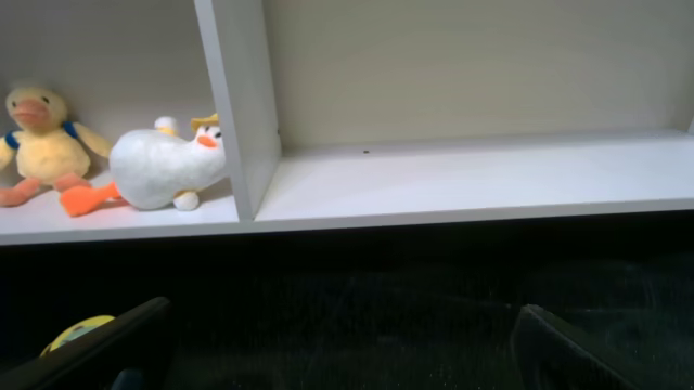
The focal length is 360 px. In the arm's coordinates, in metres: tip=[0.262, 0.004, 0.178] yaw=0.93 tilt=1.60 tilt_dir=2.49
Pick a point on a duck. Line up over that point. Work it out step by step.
Duck: pixel (40, 141)
Where the gripper would land: below the image
Error right in the image ≈ -0.334 m
Error up in the image ≈ 0.286 m
Image right, in the arm's axes = (cos(yaw), sin(yaw)) = (cos(0.93), sin(0.93)) = (0.598, 0.802)
Image up, in the arm's axes = (-sin(yaw), cos(yaw)) = (-0.802, 0.598)
Move = error right * image right + error up * image up = -0.334 * (0.598, 0.802) + 0.286 * (-0.802, 0.598) = (-0.429, -0.097) m
Target = tip + move = (0.262, 0.004) + (-0.429, -0.097) = (-0.167, -0.093) m
Distance to move = sqrt((-0.429)^2 + (-0.097)^2) = 0.440 m
Lined up before moving (within 0.02 m)? 0.440 >= 0.02, so no
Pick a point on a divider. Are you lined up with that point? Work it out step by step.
Divider: pixel (240, 108)
Where the gripper would land: below the image
Error right in the image ≈ -0.088 m
Error up in the image ≈ 0.217 m
Image right, in the arm's axes = (cos(yaw), sin(yaw)) = (cos(0.93), sin(0.93)) = (0.598, 0.802)
Image up, in the arm's axes = (-sin(yaw), cos(yaw)) = (-0.802, 0.598)
Move = error right * image right + error up * image up = -0.088 * (0.598, 0.802) + 0.217 * (-0.802, 0.598) = (-0.227, 0.059) m
Target = tip + move = (0.262, 0.004) + (-0.227, 0.059) = (0.035, 0.063) m
Distance to move = sqrt((-0.227)^2 + 0.059^2) = 0.235 m
Lined up (within 0.02 m)? 0.235 >= 0.02, so no
